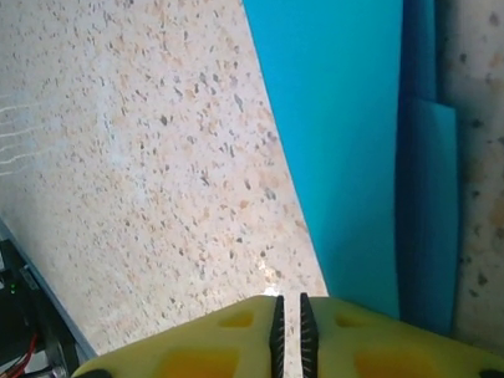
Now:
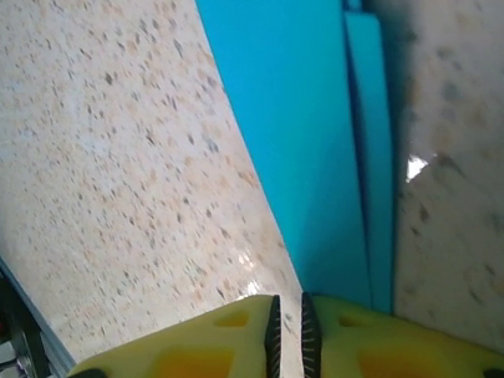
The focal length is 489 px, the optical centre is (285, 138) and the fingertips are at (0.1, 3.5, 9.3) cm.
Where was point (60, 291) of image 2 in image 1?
[100, 308]
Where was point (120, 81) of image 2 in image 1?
[175, 124]
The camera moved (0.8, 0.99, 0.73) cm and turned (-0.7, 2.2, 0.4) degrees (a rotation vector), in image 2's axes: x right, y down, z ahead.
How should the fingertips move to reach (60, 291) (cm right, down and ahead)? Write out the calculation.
Same point in image 1: (100, 308)
Lens distortion: small
Corrected for the turn = (100, 308) rotated by (0.7, -2.2, -0.4) degrees = (80, 305)
Parallax in x = 80 - 60 = 20 px
Pixels from centre = 80 - 285 = -205 px
Depth = (focal length · move right - pixels from centre · move ahead) / parallax = (489 · 0.8 - (-205) · 0.73) / 20 = (391.2 - (-149.65)) / 20 = 540.85 / 20 = 27.0 cm
Right of the camera ≈ -12.6 cm
Down from the camera ≈ 8.6 cm
Offset = (right, down, depth) - fingertips = (-12.6, 8.6, 27.0) - (0.1, 3.5, 9.3) = (-12.7, 5.1, 17.7) cm
Would the fingertips close on that exact spot? no
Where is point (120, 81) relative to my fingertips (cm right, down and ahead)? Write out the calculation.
Same point in image 1: (175, 124)
Lens distortion: small
Corrected for the turn = (175, 124) rotated by (0.7, -2.2, -0.4) degrees = (155, 119)
Parallax in y = 119 - 81 = 38 px
Pixels from centre = 119 - 138 = -19 px
Depth = (focal length · move down - pixels from centre · move ahead) / parallax = (489 · 0.99 - (-19) · 0.73) / 38 = (484.11 - (-13.87)) / 38 = 497.98 / 38 = 13.1 cm
Right of the camera = (x - centre x) · depth / focal length = (120 - 285) · 13.1 / 489 = -4.4 cm
Down from the camera = (y - centre y) · depth / focal length = (81 - 138) · 13.1 / 489 = -1.5 cm
Offset = (right, down, depth) - fingertips = (-4.4, -1.5, 13.1) - (0.1, 3.5, 9.3) = (-4.5, -5.0, 3.8) cm
Would the fingertips close on that exact spot? no
